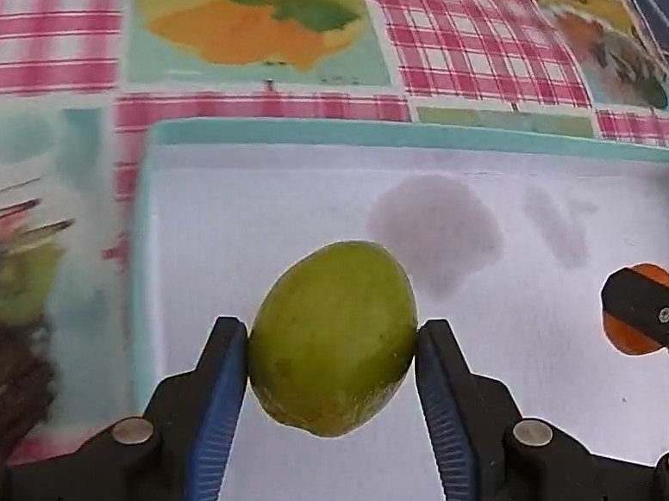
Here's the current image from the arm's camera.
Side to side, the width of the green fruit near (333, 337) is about 1.4 in.
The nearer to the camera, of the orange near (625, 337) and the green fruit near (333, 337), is the green fruit.
